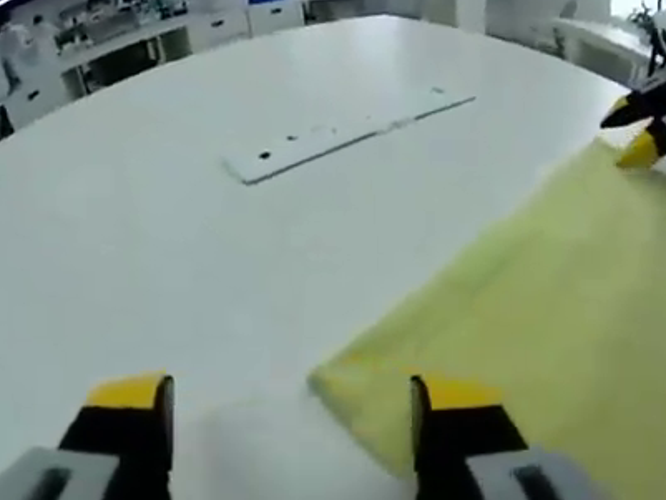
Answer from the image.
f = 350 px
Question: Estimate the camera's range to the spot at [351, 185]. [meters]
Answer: 0.254

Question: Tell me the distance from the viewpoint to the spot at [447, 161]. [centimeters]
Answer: 27.0

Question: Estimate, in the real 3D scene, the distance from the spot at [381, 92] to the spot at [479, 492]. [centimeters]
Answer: 40.8

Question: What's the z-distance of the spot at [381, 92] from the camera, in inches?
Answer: 15.2

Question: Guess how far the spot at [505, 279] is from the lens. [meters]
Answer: 0.177

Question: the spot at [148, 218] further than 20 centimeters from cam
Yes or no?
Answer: yes

